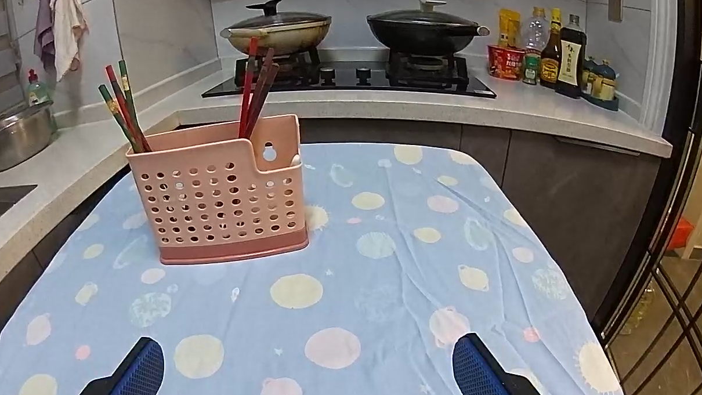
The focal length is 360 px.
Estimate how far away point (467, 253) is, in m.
0.396
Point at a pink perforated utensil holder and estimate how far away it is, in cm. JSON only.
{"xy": [214, 192], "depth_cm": 36.8}
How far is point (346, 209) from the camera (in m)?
0.486
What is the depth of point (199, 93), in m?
0.940
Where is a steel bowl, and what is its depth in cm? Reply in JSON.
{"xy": [21, 132], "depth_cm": 65.3}
